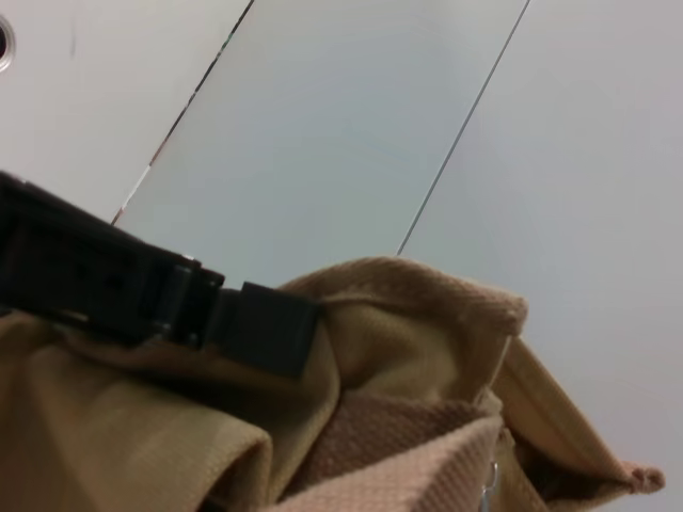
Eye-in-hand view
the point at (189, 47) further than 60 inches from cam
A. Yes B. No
B.
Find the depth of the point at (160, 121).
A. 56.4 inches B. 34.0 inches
B.
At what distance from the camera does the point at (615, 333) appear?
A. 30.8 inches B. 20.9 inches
B.
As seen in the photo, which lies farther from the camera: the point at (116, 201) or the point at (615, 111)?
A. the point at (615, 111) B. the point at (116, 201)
B.
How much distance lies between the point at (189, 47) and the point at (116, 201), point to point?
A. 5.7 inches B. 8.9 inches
B.
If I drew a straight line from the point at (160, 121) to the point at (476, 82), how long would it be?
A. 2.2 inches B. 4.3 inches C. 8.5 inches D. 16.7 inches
D.
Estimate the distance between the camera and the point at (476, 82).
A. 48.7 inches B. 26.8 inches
B.
